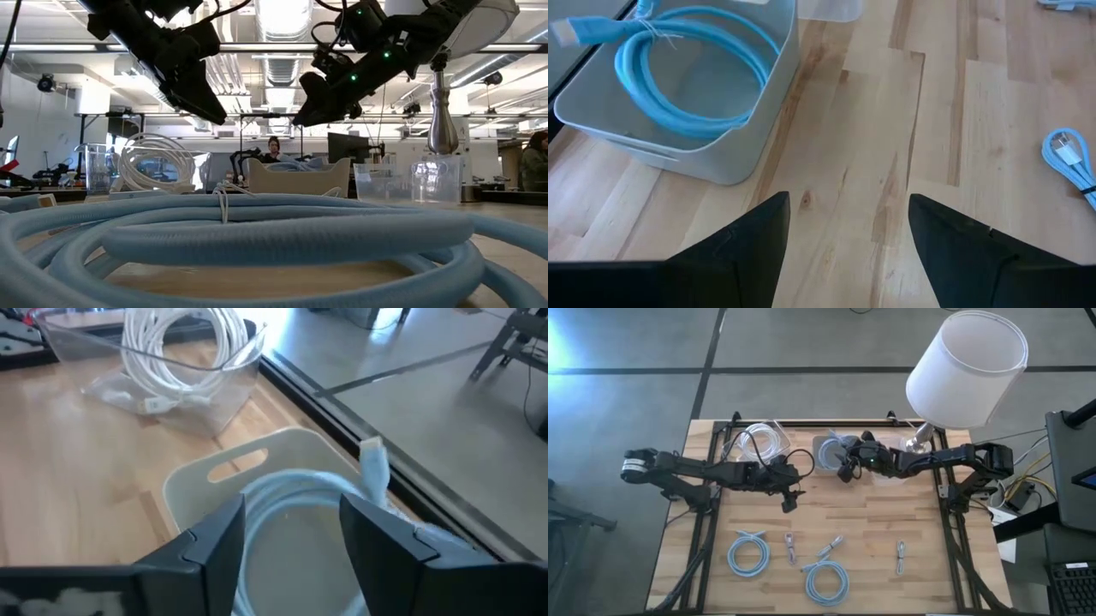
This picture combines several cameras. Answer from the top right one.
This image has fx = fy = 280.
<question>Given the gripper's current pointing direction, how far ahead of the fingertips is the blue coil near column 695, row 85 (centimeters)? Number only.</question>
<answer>21.4</answer>
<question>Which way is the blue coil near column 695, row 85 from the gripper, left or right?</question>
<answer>left</answer>
